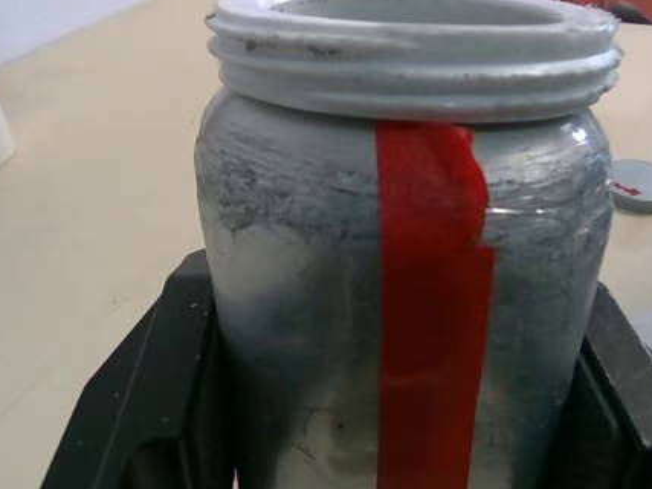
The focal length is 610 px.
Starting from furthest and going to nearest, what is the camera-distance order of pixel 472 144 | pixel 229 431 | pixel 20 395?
1. pixel 20 395
2. pixel 229 431
3. pixel 472 144

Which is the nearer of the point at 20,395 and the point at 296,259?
the point at 296,259

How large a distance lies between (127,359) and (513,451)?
0.044m

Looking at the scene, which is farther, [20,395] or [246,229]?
[20,395]

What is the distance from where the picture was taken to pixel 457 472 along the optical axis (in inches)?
2.59

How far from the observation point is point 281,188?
57 mm

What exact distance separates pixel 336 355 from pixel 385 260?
0.038 feet

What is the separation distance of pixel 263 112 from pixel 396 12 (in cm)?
2.7

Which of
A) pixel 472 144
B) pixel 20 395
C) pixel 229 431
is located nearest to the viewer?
pixel 472 144

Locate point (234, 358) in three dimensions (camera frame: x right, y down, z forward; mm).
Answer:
(-10, 13, 70)

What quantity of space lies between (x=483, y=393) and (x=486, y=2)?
0.153ft

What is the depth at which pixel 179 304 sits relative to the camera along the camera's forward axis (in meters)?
0.073

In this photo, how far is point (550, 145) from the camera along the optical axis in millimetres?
58

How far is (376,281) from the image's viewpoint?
57 mm

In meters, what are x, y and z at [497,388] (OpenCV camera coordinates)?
(0.017, 0.015, 0.061)

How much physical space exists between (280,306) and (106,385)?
0.070 ft

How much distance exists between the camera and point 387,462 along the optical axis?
6.5cm

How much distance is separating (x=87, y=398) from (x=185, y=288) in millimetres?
17

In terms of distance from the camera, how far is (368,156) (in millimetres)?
55

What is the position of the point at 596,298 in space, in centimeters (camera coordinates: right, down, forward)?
(3.3, 0.7, 7.4)

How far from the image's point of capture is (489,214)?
0.056 meters

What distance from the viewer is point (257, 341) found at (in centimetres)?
6.5
